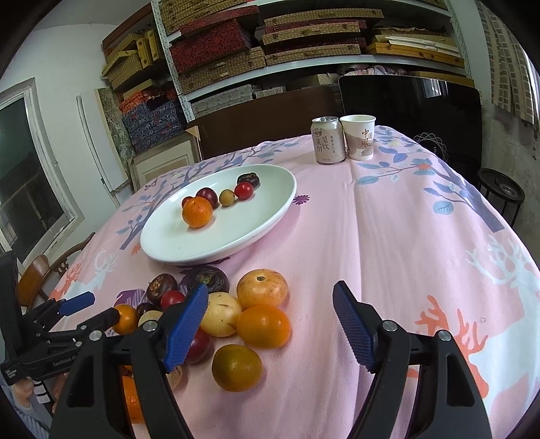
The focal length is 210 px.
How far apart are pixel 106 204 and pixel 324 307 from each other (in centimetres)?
155.6

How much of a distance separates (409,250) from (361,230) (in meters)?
0.062

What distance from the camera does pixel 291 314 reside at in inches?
6.54

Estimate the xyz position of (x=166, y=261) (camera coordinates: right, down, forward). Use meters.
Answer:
(-0.118, 0.035, 0.211)

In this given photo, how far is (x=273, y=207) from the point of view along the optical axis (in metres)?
0.293

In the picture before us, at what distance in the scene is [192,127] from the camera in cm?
108.4

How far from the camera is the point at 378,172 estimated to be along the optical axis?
30.7cm

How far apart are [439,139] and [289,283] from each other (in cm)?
124.7

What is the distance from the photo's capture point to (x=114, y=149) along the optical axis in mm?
1133

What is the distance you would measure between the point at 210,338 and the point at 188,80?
132.2cm

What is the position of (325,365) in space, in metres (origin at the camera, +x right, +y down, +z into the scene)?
(0.038, 0.096, 0.122)

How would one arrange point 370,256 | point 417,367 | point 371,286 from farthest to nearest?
point 370,256 → point 371,286 → point 417,367

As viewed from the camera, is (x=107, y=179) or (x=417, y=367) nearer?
(x=417, y=367)

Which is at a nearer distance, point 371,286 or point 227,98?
point 371,286

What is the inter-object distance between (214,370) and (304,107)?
1158mm

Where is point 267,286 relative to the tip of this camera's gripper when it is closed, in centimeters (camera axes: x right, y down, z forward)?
(-0.4, 0.9, 3.6)

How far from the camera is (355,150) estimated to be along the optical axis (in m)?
0.358

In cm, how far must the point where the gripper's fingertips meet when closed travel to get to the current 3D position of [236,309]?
5.2

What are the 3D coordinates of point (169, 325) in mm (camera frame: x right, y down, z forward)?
(-43, 40, 74)

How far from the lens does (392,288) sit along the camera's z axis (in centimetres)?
15.2

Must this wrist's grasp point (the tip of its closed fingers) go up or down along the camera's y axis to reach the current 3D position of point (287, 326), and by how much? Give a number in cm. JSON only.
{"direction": "down", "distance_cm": 3.3}

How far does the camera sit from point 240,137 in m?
1.105

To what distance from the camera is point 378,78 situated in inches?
28.36

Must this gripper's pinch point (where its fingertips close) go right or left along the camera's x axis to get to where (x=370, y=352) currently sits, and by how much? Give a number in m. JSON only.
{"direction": "right", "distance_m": 0.036}

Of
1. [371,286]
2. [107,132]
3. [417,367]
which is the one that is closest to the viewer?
[417,367]

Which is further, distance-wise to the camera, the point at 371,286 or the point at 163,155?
the point at 163,155

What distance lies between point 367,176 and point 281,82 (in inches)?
42.64
